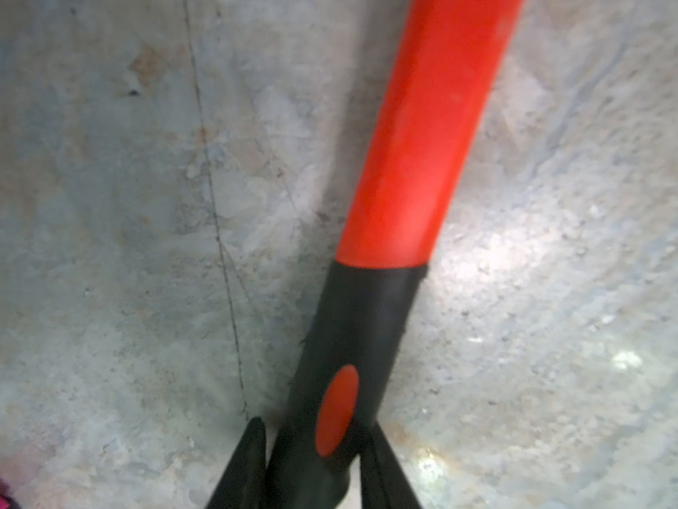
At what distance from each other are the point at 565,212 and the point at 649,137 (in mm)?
21

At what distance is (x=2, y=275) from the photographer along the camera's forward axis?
0.084 meters

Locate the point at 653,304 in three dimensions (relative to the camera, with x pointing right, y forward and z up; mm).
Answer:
(78, 84, -12)

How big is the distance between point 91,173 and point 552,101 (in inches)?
4.42

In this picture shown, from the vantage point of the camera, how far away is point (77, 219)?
0.078 m

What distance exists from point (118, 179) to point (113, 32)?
0.104 ft

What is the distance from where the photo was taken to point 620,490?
0.101m

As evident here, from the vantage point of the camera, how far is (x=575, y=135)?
7.2cm

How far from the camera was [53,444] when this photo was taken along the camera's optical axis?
10.3cm

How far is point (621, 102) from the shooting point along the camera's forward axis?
71 mm

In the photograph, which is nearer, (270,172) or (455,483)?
(270,172)

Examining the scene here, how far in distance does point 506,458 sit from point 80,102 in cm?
15.2

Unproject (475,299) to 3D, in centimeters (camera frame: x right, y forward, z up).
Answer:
(3.6, 8.4, -1.1)

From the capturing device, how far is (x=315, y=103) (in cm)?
7.0

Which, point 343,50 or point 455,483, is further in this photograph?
point 455,483

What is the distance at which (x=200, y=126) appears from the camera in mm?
72

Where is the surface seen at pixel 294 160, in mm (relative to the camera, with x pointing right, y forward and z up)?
(-11, 74, 21)

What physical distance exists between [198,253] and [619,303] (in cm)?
11.1

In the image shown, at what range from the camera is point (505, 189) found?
7.6 cm

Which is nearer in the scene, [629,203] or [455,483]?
[629,203]
